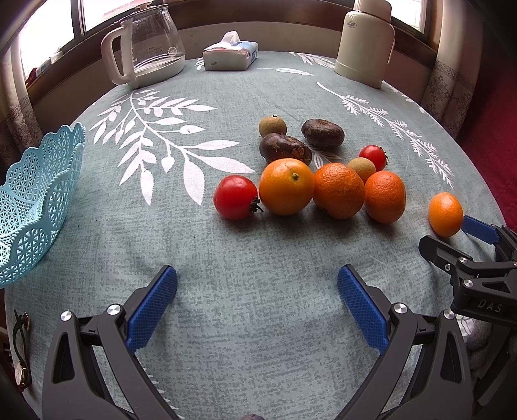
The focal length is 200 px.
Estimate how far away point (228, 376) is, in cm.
8.0
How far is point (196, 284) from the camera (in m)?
0.108
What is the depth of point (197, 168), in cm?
16.4
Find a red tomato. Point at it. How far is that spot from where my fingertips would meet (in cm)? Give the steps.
Where the fingertips would meet: at (256, 263), depth ≈ 13.1 cm
Red tomato: at (236, 196), depth ≈ 12.0 cm
Forward = object depth − fingertip depth = 12.0 − 13.1 = -1.1 cm
Right of the fingertips ≈ -1.2 cm
Down from the fingertips ≈ -4.4 cm
Distance = √(forward² + right² + down²) = √((-1.1)² + (-1.2)² + (-4.4)²) = 4.7 cm
